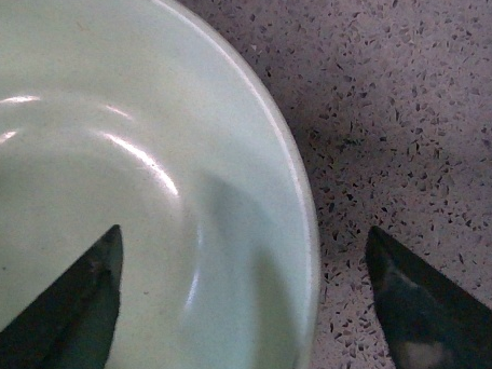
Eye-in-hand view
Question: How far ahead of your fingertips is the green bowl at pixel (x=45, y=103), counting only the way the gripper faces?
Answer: 4.4 cm

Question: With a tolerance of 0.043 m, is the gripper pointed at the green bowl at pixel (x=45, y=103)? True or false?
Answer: False

